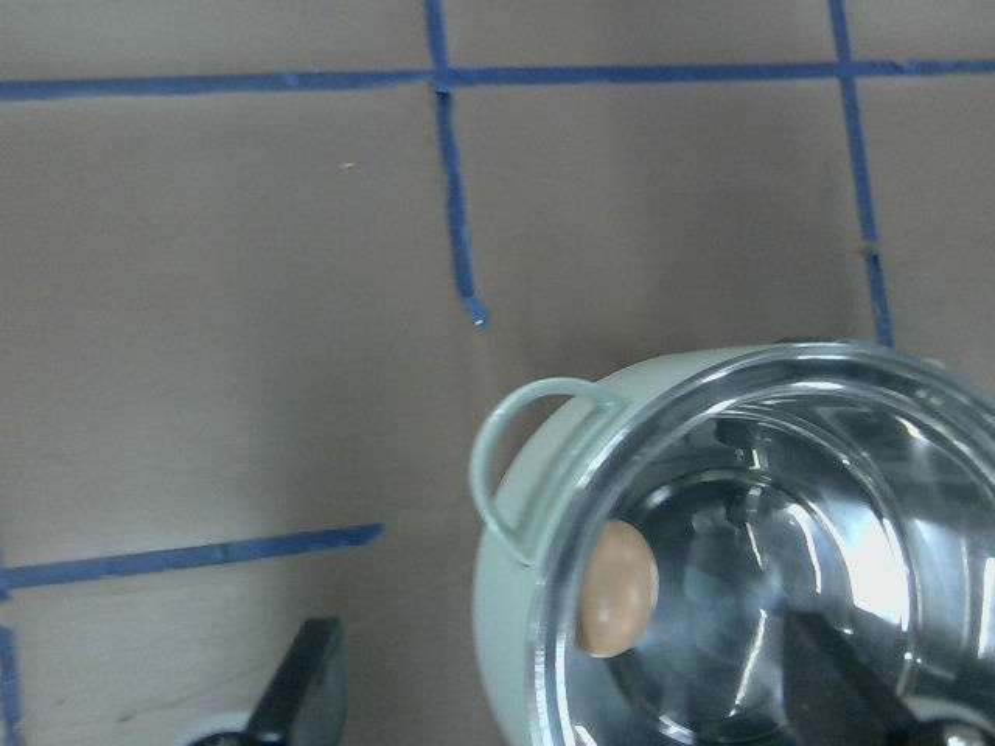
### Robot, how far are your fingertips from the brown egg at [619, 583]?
0.177 metres.

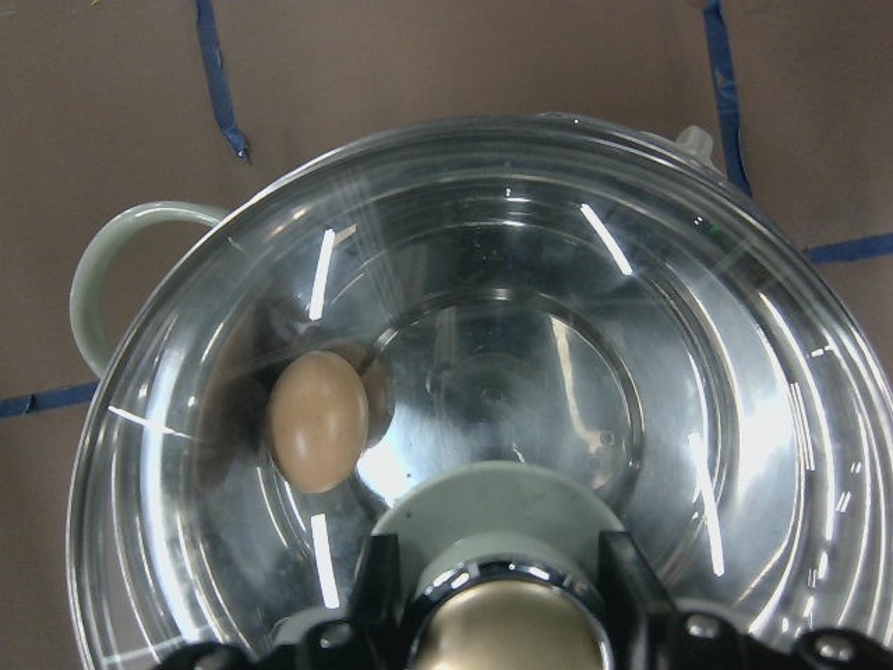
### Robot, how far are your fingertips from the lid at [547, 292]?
0.143 metres.

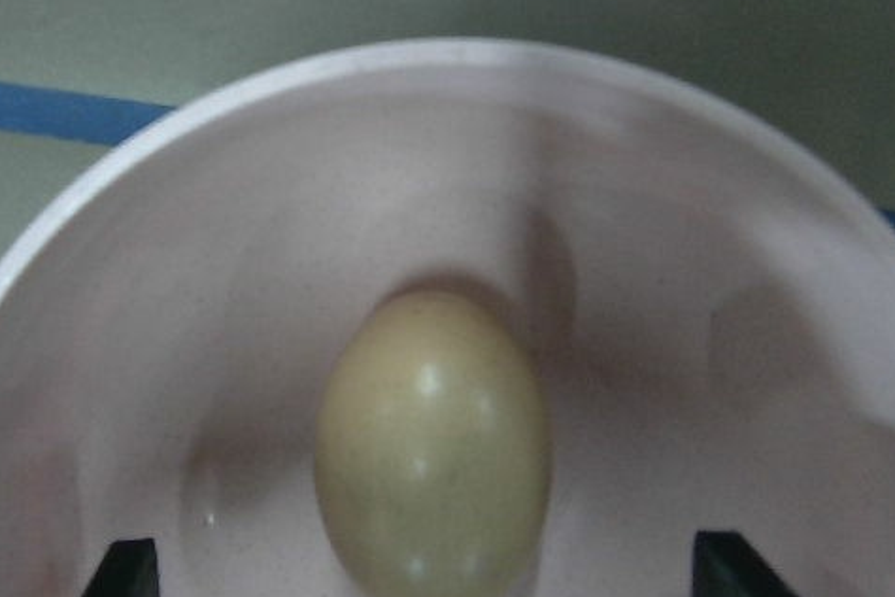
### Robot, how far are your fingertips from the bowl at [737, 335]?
0.069 metres.

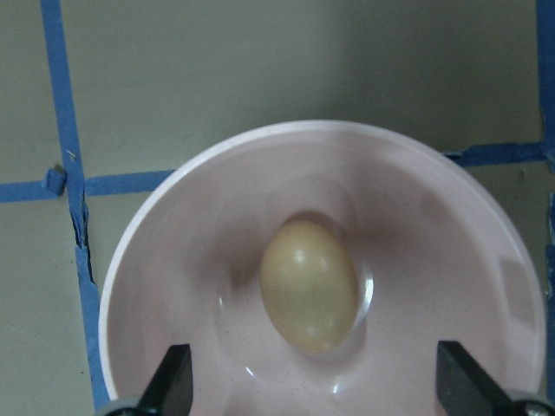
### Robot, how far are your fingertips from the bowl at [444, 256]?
0.068 metres.

